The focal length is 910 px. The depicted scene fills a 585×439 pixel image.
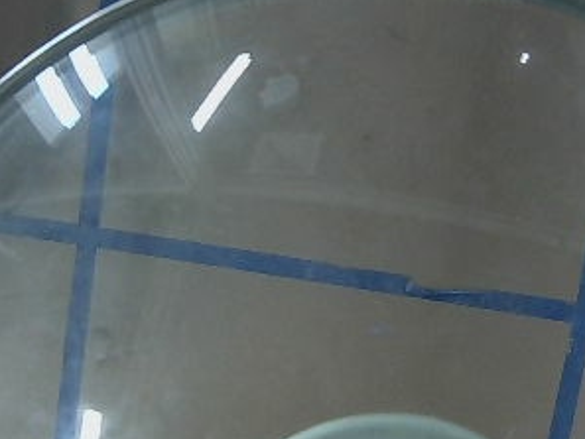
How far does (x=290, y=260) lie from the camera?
40.9cm

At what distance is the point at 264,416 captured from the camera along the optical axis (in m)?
0.411

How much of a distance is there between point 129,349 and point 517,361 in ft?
0.595

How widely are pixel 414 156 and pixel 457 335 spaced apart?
0.114m

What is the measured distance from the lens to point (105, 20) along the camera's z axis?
7.35 inches

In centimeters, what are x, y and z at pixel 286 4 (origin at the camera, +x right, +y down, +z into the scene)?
(-0.1, -4.7, 19.9)

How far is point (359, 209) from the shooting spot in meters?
0.395

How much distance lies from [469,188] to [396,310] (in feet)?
0.227

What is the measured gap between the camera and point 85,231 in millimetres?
387

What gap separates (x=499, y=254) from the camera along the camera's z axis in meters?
0.407

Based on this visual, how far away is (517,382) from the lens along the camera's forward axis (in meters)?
0.432

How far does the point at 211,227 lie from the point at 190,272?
0.028 metres

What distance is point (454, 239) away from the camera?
1.319 feet

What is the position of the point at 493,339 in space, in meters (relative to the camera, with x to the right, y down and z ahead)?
(0.095, 0.057, 0.431)

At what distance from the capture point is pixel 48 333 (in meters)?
0.381

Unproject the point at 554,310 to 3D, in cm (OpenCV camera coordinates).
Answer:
(12.3, 4.3, 42.4)

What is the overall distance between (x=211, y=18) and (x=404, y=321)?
0.819ft

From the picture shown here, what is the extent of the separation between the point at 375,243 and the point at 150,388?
0.391 ft
